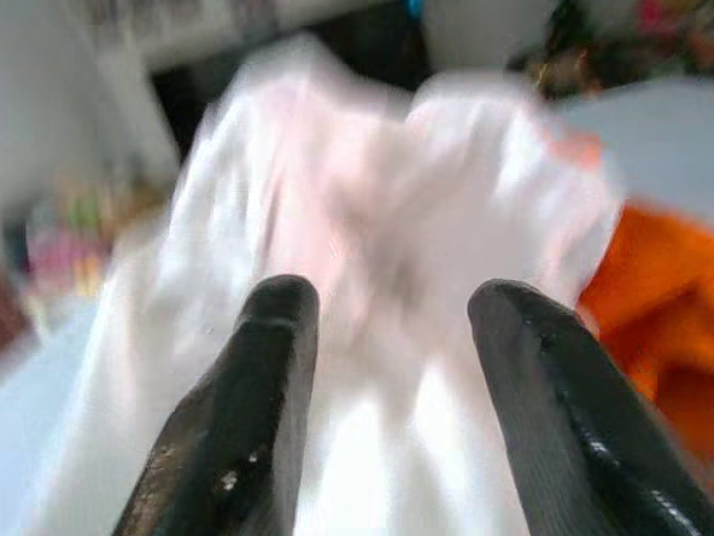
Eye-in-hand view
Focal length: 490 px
### How far does the spot at (292, 342) lie from the point of view of this shot? Roughly is fine.
approximately 74 mm

### distance from the spot at (563, 406) to the spot at (304, 397)? Roughly is fine.
approximately 39 mm

### If I drew a straight line from the spot at (292, 342) to the spot at (518, 472), how long would it be? Roughly is fine.
approximately 42 mm

### For this image, determine the depth of the spot at (518, 472). Roughly is fine.
approximately 77 mm

### What's the as-the-crow-flies distance from the spot at (279, 359) to the spot at (665, 296)? Roughly is fine.
approximately 185 mm

